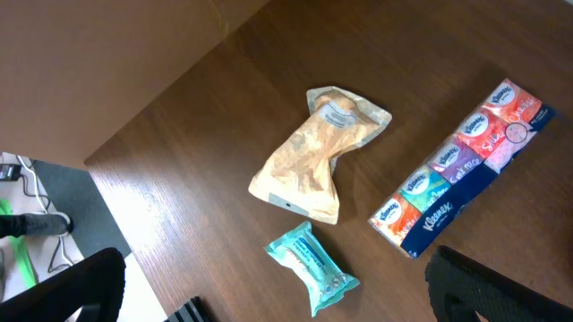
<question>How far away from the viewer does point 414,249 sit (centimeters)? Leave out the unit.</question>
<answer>36.7</answer>
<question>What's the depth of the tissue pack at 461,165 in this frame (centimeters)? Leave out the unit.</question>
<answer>37.4</answer>
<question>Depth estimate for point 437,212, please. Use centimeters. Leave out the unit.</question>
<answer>36.4</answer>
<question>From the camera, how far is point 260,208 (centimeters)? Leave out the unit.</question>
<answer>47.4</answer>
